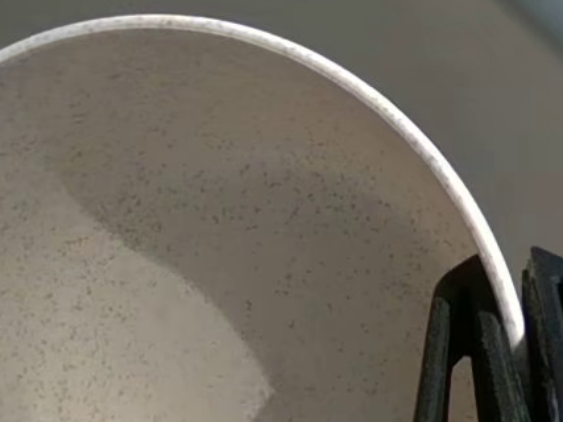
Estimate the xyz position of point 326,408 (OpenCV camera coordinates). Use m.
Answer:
(0.010, 0.043, 0.184)

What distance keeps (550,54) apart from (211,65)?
0.466 feet

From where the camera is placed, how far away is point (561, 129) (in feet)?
0.87

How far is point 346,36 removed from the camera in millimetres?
275

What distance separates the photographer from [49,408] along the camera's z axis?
19.4 centimetres

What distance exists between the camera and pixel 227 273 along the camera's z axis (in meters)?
0.19

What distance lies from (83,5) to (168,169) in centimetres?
13.7

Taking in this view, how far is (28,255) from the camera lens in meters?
0.19

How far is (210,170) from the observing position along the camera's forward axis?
175 mm

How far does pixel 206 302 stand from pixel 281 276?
2.1 centimetres

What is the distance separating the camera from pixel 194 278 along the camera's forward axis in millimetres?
192

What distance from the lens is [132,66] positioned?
15.7 centimetres

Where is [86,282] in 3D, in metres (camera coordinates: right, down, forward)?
(-0.040, 0.016, 0.192)

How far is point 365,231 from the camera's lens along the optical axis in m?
0.17

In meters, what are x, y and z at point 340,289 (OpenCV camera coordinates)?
(0.012, 0.016, 0.176)
